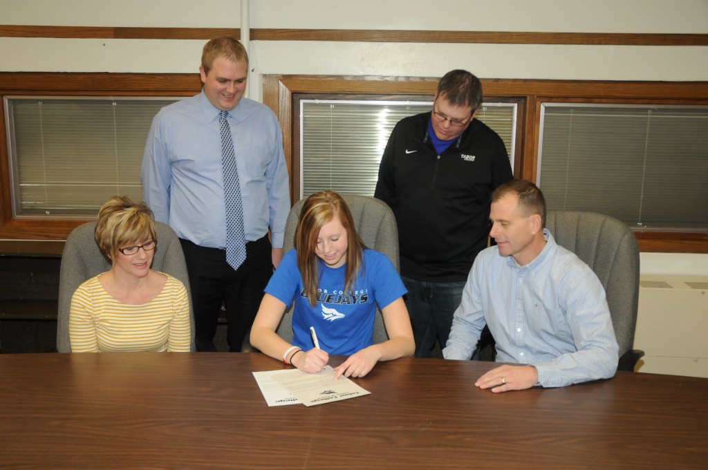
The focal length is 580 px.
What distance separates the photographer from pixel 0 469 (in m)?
1.17

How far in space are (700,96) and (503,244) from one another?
2.08 m

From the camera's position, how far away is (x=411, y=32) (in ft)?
10.2

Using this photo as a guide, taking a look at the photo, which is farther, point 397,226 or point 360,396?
point 397,226

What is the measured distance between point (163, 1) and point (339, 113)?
1107 mm

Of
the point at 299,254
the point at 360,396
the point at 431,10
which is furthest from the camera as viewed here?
the point at 431,10

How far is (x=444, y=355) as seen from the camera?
6.33 ft

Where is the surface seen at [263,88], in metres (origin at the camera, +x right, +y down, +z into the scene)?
(-0.50, -0.80, 3.20)

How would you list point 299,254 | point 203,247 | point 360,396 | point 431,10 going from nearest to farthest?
point 360,396 → point 299,254 → point 203,247 → point 431,10

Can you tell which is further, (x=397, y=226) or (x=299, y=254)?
(x=397, y=226)

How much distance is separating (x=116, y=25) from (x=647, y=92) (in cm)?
291

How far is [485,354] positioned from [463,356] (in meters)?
1.67

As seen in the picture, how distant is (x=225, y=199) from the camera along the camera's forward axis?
248 cm

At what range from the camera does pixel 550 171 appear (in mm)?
3361

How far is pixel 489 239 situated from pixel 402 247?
713mm

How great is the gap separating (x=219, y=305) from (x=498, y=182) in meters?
1.32

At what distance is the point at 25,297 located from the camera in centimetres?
329

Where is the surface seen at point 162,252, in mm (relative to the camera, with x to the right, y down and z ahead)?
(-693, 64, 2105)

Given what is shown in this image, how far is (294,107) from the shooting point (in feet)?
10.8

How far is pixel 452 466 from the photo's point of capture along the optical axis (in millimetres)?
1182

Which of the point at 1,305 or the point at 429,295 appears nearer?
the point at 429,295

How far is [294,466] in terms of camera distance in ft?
3.86

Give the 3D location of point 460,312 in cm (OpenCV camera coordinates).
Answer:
(37, 27, 203)
